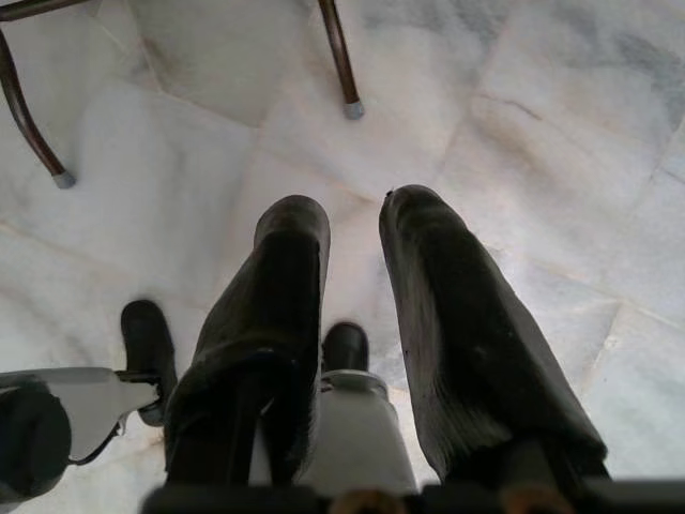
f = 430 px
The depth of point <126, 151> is 67 centimetres.
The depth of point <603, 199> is 63 centimetres.
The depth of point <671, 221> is 62 centimetres.
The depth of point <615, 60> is 62 centimetres.
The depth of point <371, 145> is 65 centimetres.
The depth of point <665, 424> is 62 centimetres.
